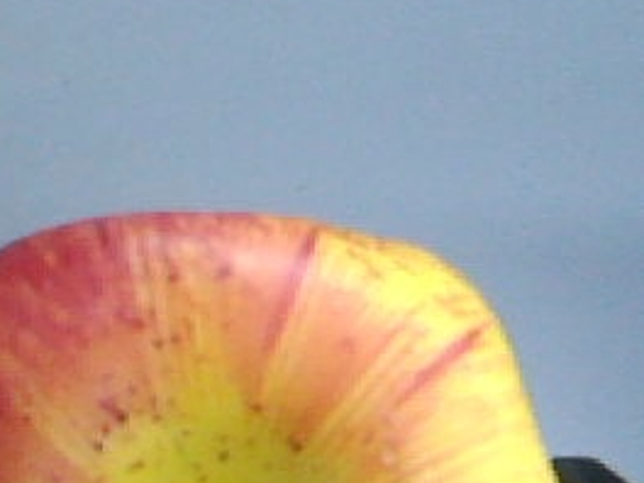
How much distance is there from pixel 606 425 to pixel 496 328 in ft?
3.716

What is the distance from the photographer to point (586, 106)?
1428mm

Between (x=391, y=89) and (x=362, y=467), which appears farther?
(x=391, y=89)

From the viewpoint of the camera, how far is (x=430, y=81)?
1437mm

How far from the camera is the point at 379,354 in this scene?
0.107m

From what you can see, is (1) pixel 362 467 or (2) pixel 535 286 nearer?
(1) pixel 362 467

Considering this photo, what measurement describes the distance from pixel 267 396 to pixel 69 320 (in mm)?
18

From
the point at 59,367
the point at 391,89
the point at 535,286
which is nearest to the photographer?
the point at 59,367

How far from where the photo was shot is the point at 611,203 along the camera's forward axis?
4.445ft

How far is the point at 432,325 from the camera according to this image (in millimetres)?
110

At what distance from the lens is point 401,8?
1.500 metres

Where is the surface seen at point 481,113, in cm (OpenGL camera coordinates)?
(18.3, 14.8, -141.6)

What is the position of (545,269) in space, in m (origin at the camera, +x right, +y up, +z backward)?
(0.234, -0.030, -1.303)

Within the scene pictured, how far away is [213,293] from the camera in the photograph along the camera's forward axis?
4.17 inches

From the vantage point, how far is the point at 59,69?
4.661 ft

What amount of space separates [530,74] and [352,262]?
1.377 metres

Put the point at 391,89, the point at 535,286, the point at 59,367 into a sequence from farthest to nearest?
1. the point at 391,89
2. the point at 535,286
3. the point at 59,367

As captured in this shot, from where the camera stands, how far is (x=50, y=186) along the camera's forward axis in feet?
4.350

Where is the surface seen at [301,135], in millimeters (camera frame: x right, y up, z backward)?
(-24, 122, -1384)

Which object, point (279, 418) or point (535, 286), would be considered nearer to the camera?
point (279, 418)

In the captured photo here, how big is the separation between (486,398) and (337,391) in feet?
0.045

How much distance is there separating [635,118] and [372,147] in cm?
30.5

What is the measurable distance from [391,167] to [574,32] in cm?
30.8
